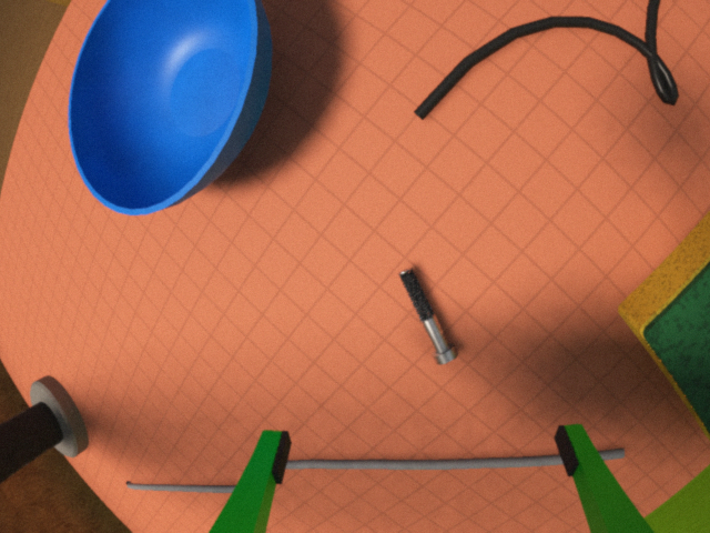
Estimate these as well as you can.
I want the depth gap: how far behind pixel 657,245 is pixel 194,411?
Approximately 10.6cm.

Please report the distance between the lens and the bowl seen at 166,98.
Approximately 21.1cm.

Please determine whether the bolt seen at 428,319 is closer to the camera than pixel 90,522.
Yes.

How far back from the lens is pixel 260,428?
Approximately 23.9cm.

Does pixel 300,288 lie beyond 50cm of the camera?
No.

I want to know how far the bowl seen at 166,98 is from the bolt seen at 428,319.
Approximately 19.9cm.

